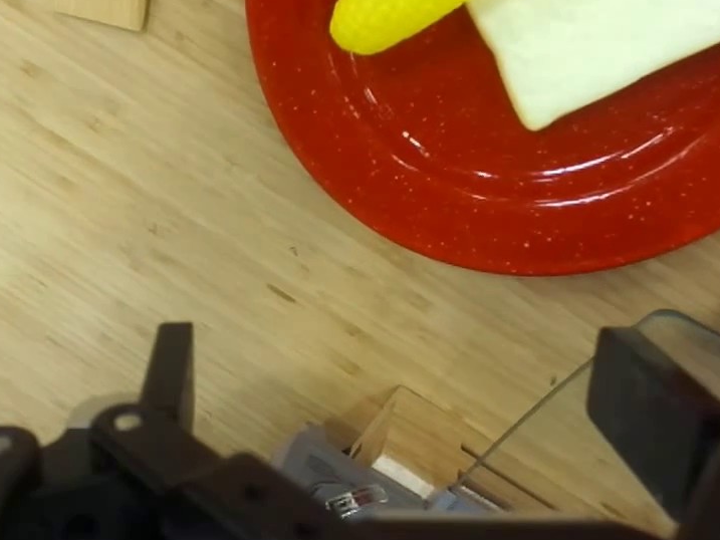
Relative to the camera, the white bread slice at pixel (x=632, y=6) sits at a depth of 30.5 centimetres.
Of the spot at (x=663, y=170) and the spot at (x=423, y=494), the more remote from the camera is the spot at (x=423, y=494).
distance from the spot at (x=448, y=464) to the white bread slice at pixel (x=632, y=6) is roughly 25.9 centimetres
